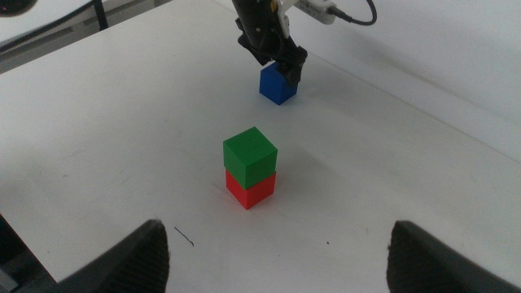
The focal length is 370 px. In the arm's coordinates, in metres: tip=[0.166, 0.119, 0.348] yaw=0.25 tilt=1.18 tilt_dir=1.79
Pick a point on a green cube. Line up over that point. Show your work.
Green cube: pixel (250, 151)
Where the gripper would land: below the picture
Offset right in the picture ≈ -0.003 m
Offset up in the picture ≈ 0.267 m
Picture right, in the arm's axes = (cos(yaw), sin(yaw)) = (cos(0.25), sin(0.25)) = (0.969, 0.247)
Picture up, in the arm's axes = (-sin(yaw), cos(yaw)) = (-0.247, 0.969)
Move = offset right × picture right + offset up × picture up = -0.003 × (0.969, 0.247) + 0.267 × (-0.247, 0.969) = (-0.069, 0.258) m
Goal = tip + move = (0.166, 0.119) + (-0.069, 0.258) = (0.097, 0.377) m
Length of the move = √((-0.069)² + 0.258²) = 0.267 m
Already lined up (within 0.02 m)? 0.267 ≥ 0.02, so no
